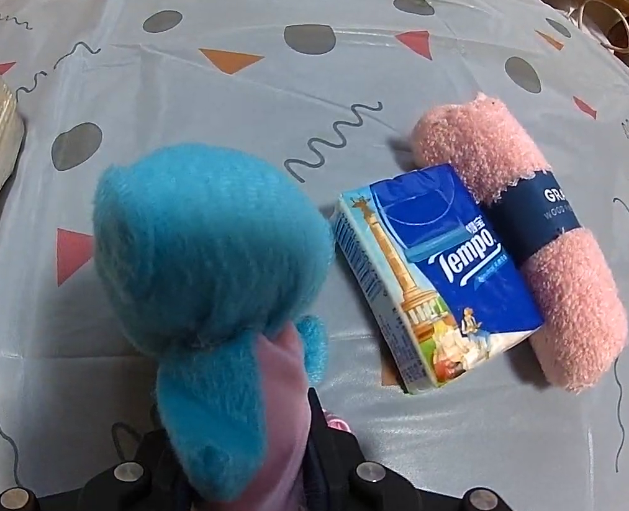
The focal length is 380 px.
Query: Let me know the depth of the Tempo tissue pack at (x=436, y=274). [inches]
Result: It's 4.8 in away.
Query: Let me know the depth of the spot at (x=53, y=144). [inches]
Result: It's 6.2 in away.
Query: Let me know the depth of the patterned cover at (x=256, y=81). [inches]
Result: It's 7.3 in away.
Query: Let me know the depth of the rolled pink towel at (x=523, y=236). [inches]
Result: It's 5.1 in away.
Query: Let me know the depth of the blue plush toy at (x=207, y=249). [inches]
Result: It's 3.0 in away.
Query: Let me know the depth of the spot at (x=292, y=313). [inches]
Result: It's 3.5 in away.
